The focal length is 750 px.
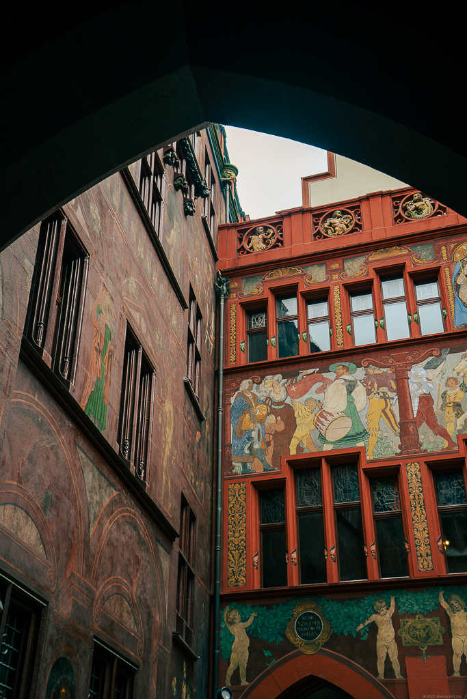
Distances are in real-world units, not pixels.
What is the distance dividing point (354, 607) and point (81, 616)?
553 cm

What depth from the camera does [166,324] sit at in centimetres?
1045

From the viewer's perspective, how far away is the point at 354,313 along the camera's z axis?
45.5 ft

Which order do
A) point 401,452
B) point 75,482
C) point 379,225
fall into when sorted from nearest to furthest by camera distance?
point 75,482 < point 401,452 < point 379,225

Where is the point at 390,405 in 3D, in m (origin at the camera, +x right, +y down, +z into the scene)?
(2.60, 0.93, 12.38)

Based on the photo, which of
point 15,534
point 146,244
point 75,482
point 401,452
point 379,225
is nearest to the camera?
point 15,534

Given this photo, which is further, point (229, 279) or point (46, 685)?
point (229, 279)

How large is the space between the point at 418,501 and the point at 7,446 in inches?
300

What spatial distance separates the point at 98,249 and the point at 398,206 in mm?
8364

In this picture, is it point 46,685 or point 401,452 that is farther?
point 401,452

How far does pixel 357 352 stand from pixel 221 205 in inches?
209

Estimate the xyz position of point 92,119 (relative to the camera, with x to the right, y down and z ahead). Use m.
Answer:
(-0.51, -0.83, 2.69)

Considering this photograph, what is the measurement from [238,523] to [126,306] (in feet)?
16.4

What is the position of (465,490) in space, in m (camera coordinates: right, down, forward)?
(3.55, 2.15, 11.41)

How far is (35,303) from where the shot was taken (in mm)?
6441

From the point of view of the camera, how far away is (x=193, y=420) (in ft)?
38.4

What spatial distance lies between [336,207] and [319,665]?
8.69 metres

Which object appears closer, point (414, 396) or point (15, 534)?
point (15, 534)

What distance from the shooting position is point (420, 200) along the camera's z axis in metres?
14.5

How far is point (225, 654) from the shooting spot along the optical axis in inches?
431

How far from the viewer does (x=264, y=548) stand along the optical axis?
11.9 m

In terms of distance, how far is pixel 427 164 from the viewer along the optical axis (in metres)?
2.48

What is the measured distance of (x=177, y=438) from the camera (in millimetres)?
10531
